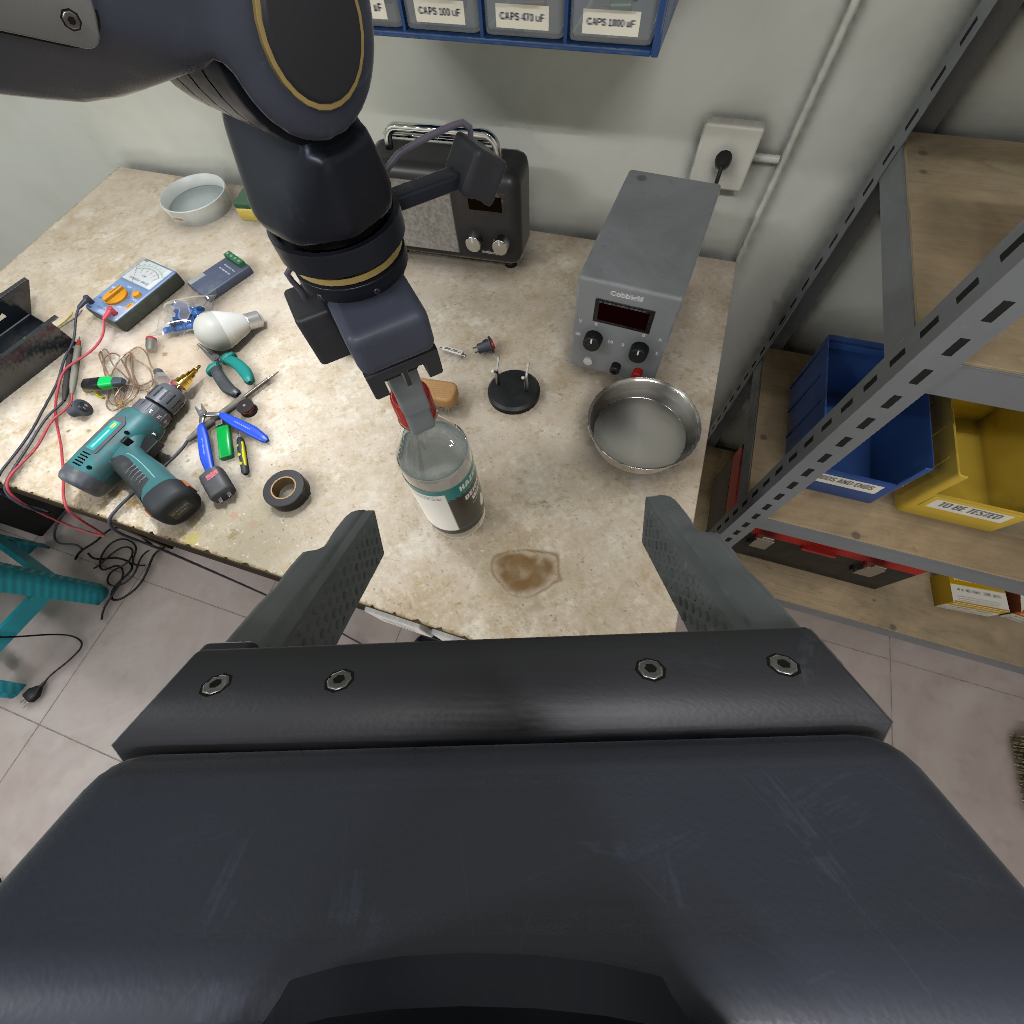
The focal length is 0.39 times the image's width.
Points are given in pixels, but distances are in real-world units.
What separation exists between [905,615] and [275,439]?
1.373 meters

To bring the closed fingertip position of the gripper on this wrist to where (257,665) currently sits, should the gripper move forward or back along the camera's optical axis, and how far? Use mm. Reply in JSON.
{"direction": "back", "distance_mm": 90}

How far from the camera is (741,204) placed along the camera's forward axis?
2.257ft

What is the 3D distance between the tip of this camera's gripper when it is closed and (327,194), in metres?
0.164

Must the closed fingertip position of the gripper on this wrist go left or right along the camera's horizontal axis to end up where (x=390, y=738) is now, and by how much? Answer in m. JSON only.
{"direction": "left", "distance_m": 0.016}

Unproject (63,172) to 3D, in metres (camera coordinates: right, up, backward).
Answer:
(-1.132, 0.857, -1.075)

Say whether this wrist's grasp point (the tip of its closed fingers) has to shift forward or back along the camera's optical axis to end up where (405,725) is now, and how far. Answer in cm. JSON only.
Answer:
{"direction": "back", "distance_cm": 10.2}

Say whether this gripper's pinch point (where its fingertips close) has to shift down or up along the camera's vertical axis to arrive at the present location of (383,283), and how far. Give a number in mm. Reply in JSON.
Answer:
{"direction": "up", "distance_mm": 131}

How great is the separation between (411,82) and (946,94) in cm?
72.7

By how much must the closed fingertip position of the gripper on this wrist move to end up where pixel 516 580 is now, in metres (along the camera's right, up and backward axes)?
(0.006, -0.081, -0.371)

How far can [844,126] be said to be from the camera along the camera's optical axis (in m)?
0.573

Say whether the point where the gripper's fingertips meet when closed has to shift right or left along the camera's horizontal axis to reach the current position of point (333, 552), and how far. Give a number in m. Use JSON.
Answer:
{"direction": "left", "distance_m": 0.055}

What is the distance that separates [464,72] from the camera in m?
0.648

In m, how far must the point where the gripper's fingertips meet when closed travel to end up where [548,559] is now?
0.387

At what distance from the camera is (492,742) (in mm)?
60

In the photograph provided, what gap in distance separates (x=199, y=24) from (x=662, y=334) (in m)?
0.518

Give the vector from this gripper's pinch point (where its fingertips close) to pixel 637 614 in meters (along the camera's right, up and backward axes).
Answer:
(0.151, -0.117, -0.347)

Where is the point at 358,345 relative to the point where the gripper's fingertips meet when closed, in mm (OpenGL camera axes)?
(-82, 95, -65)

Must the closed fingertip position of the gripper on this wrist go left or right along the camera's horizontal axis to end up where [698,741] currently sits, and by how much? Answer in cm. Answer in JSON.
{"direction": "right", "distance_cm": 2.6}

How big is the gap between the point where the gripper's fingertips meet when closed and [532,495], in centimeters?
42.0
